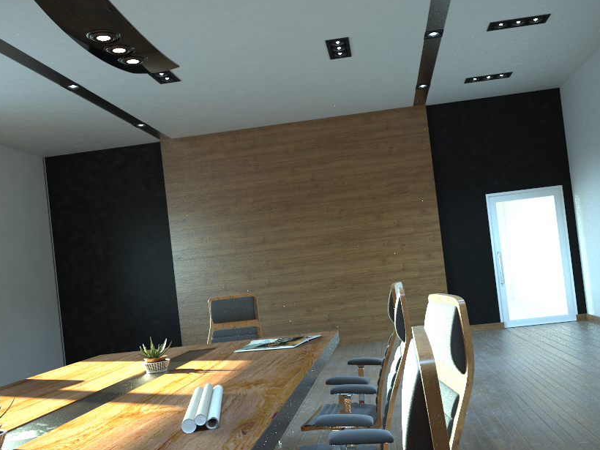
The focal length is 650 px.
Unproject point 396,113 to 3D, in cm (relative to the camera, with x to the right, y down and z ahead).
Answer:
(157, -181, 1052)

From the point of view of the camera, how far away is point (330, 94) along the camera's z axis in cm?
928

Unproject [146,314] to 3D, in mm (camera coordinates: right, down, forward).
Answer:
(-2585, 1510, 10982)

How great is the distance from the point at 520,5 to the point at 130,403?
5870mm

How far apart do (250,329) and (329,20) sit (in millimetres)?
3308

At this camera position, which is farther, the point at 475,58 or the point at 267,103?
the point at 267,103

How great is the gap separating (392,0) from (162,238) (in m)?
6.23

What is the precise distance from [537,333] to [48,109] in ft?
24.1

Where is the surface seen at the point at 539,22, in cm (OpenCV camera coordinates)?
(267, -225, 723)

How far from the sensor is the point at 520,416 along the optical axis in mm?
4667

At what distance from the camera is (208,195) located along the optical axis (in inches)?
427

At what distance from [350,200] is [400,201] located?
32.1 inches

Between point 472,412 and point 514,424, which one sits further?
point 472,412

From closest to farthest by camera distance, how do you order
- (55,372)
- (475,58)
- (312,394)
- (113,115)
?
(55,372)
(312,394)
(475,58)
(113,115)

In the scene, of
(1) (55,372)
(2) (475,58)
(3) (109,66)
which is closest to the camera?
(1) (55,372)

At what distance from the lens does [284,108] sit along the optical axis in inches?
386

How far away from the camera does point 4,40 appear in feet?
20.6

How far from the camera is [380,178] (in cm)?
1049

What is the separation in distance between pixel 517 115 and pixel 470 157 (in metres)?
1.00

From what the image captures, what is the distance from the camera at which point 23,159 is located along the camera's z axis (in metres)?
10.7

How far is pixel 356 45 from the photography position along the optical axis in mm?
7394

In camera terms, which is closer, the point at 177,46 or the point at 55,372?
the point at 55,372

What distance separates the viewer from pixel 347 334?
10415 mm
